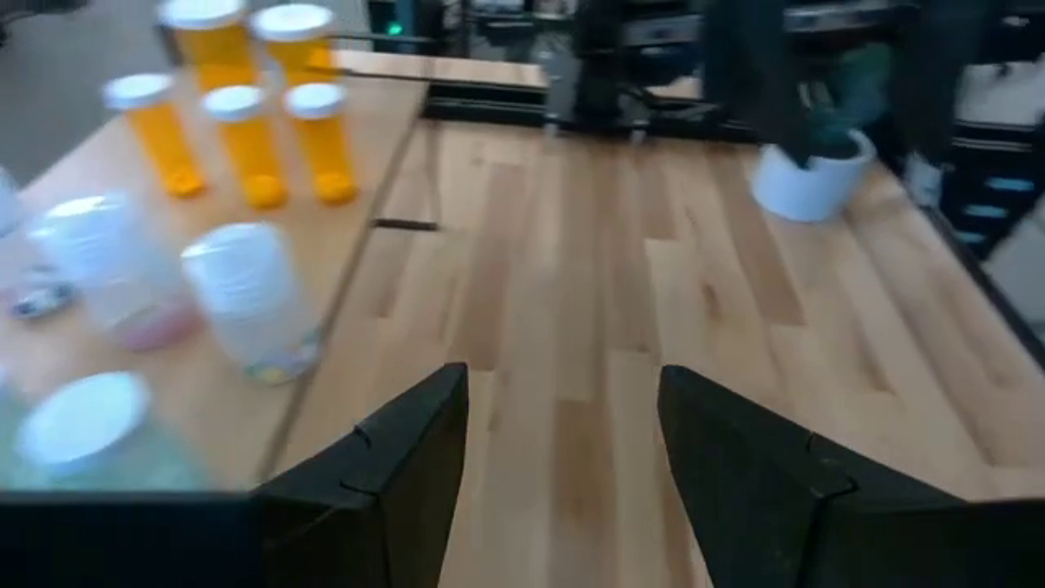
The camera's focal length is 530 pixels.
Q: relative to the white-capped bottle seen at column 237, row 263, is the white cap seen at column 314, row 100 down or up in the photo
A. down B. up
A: B.
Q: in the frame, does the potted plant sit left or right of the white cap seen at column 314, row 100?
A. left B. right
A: B.
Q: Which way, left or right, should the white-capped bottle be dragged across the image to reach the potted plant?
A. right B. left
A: A.
